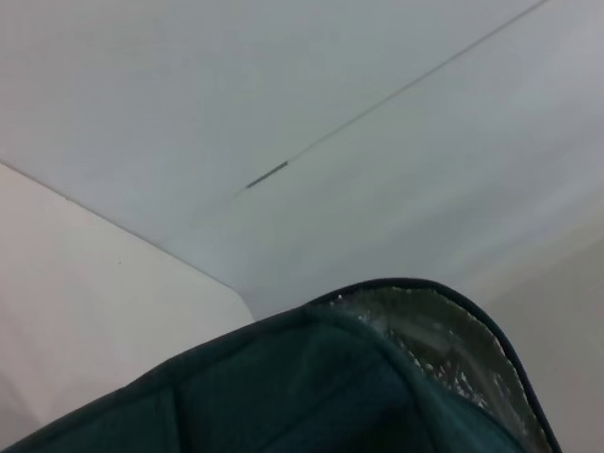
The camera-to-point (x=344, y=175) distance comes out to 28.9 in.
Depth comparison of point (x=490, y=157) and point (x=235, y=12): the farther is point (x=490, y=157).
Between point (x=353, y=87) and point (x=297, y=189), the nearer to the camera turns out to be point (x=353, y=87).
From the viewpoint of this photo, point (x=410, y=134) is 28.3 in away.
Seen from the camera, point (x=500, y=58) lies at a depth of 26.5 in.
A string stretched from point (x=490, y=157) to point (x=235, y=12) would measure 19.0 in.
